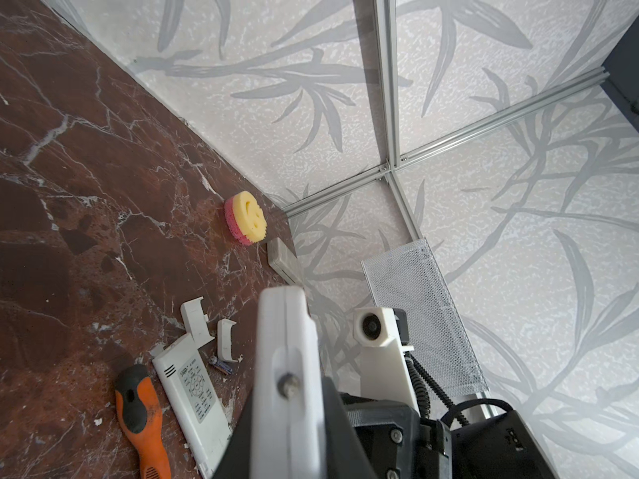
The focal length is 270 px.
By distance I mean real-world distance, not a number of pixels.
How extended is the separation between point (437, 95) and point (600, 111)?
47.3cm

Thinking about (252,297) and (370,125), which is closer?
(252,297)

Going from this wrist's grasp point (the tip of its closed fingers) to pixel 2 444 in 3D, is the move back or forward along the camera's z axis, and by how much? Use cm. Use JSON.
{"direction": "forward", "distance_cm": 5.9}

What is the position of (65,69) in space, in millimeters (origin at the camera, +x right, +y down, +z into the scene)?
(-285, -179, 276)

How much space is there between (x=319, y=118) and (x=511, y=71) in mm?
487

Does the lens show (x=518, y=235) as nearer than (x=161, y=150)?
No

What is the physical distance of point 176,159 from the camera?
16.47 inches

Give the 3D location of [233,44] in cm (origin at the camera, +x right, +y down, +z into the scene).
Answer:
(-14.5, -30.1, 43.3)

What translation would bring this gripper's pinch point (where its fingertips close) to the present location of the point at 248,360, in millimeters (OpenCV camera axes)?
(-110, 135, 339)

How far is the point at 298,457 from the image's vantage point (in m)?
0.054

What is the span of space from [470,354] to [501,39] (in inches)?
26.08

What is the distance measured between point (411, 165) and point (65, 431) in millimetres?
928

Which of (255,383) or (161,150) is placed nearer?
(255,383)

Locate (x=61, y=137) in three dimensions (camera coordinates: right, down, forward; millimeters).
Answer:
(-260, -96, 248)

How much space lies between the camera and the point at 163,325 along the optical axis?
295mm

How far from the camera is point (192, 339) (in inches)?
12.23

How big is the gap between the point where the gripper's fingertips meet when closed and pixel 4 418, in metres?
0.213

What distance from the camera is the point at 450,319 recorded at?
71.3cm

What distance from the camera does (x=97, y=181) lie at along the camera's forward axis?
0.889 feet

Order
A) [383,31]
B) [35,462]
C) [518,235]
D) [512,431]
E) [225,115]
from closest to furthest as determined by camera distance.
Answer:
1. [35,462]
2. [512,431]
3. [383,31]
4. [225,115]
5. [518,235]

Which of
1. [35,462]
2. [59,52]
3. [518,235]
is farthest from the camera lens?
[518,235]

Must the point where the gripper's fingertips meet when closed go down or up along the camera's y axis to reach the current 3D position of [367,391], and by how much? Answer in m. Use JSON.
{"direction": "down", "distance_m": 0.075}

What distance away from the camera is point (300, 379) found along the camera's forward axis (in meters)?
0.063

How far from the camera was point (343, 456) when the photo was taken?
0.061 metres

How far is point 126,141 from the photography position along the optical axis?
0.328 metres

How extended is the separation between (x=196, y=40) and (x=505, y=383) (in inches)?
37.13

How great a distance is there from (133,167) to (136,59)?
0.197m
